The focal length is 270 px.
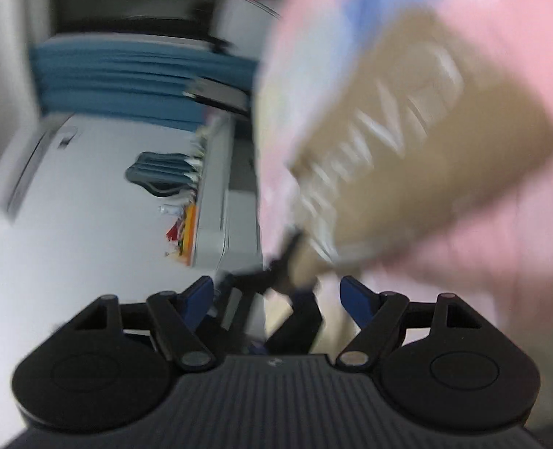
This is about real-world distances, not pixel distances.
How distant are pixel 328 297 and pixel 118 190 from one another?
5.790 feet

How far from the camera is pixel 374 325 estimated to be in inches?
2.82

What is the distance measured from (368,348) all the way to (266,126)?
60.5 centimetres

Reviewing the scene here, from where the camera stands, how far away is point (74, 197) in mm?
1461

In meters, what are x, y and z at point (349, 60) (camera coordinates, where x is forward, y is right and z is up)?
(0.277, 0.089, 0.197)

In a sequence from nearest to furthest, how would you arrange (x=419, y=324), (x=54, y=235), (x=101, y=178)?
(x=419, y=324) → (x=54, y=235) → (x=101, y=178)

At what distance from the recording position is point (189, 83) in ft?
4.637

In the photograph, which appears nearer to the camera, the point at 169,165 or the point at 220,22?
the point at 220,22

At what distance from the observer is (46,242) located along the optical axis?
125.6cm

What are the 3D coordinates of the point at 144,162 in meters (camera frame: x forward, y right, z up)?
(1.752, -0.948, 0.444)

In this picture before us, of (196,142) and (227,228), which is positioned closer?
(227,228)

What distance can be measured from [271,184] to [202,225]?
869 millimetres

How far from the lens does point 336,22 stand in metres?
0.301

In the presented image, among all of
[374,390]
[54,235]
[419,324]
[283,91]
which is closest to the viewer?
[374,390]

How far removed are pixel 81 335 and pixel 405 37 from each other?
0.292 m

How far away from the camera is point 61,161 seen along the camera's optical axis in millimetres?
1518

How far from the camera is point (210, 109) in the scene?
174.1 cm

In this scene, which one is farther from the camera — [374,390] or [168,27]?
[168,27]

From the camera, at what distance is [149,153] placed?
1.796m

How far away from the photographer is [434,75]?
0.159 m

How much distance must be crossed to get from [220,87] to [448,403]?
1799 millimetres

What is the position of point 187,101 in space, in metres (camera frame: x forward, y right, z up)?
(1.822, -0.671, 0.925)

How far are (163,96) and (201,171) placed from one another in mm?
839
